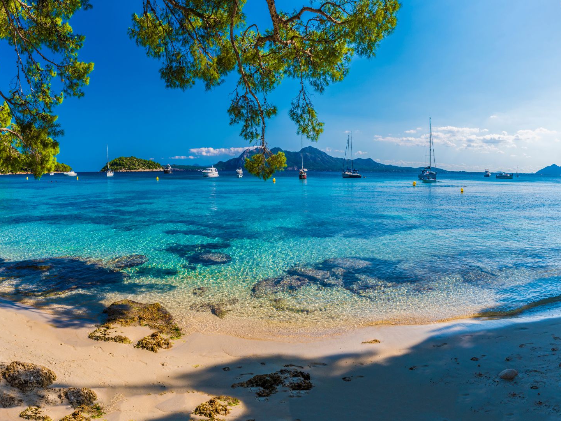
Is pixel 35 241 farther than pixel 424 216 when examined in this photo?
No

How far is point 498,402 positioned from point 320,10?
321 inches

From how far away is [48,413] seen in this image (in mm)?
3405

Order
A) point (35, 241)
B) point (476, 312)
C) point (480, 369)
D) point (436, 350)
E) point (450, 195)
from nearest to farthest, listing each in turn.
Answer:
point (480, 369) → point (436, 350) → point (476, 312) → point (35, 241) → point (450, 195)

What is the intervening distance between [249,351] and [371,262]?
7.95 meters

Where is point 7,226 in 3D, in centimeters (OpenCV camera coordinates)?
(-1715, 102, 1926)

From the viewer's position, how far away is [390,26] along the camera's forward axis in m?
7.88

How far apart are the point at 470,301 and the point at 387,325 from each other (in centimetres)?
305

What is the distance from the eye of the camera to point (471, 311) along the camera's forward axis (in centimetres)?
793

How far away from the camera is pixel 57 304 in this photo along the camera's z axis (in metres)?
7.56

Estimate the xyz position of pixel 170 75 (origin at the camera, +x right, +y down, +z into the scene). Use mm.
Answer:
(-3250, -3994, 9223)

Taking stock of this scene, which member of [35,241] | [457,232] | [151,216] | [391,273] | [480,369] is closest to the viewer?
[480,369]

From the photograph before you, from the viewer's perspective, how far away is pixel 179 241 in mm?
16020

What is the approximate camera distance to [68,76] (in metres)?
8.83

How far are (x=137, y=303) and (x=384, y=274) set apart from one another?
785 centimetres

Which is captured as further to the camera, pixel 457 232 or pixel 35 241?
pixel 457 232

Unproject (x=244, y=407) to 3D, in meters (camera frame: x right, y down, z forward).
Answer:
(-0.43, 2.33, 3.71)

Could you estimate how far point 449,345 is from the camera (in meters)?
5.76

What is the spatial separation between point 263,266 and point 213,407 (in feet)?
26.7

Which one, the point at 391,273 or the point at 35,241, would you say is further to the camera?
the point at 35,241

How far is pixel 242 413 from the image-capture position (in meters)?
3.60

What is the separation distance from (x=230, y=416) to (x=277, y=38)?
7579 mm

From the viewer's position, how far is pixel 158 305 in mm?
7594
